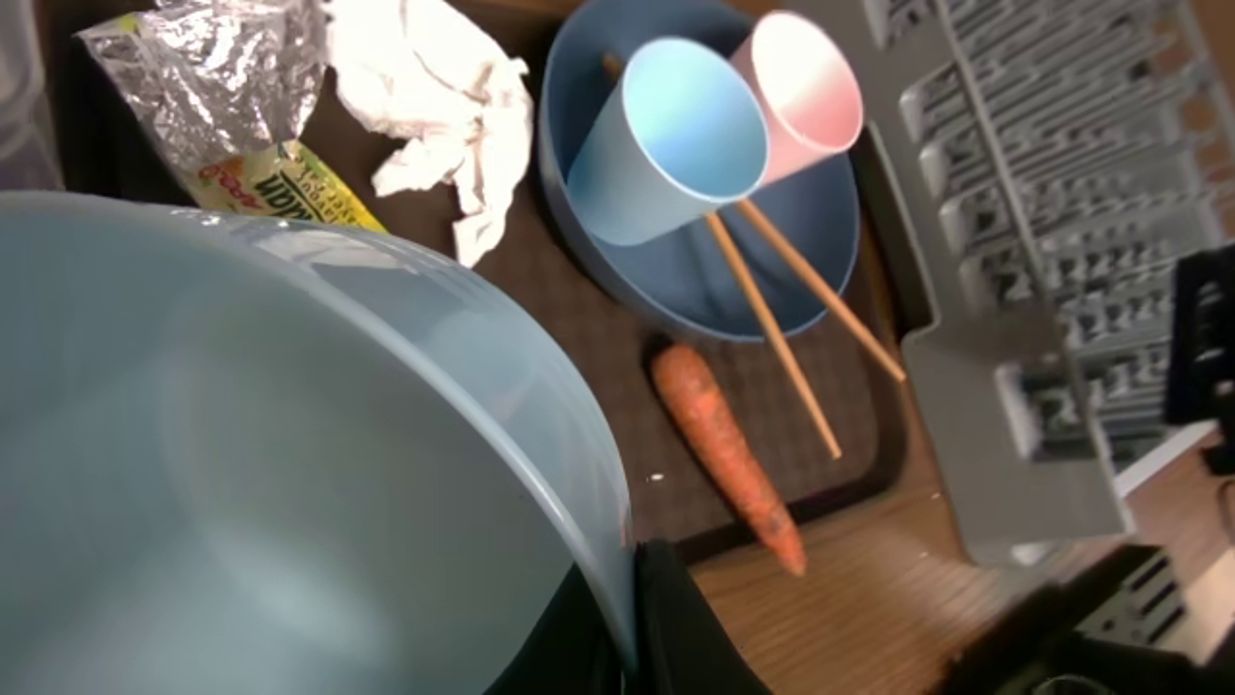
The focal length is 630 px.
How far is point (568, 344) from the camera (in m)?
0.309
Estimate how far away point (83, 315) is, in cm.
10.5
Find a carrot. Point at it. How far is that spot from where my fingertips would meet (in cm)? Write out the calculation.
Where the fingertips would meet: pixel (615, 570), depth: about 9.5 cm
Carrot: pixel (691, 396), depth: about 30.7 cm
Ahead = object depth - fingertip depth = 30.7 - 9.5 = 21.2 cm
Right of the fingertips: about 3.5 cm
Down from the fingertips: about -1.0 cm
Total distance = sqrt(ahead^2 + right^2 + down^2) = sqrt(21.2^2 + 3.5^2 + (-1.0)^2) = 21.5 cm
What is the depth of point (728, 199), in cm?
26.1
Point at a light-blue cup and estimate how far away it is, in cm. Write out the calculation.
Position in the image: (666, 114)
Edge pixels: (601, 114), (746, 194)
Size in pixels = sqrt((746 - 601)^2 + (194 - 114)^2) = 166 px
Actual size: about 7.1 cm
Distance = focal length * actual size / size in pixels = 630 * 7.1 / 166 = 26.9 cm
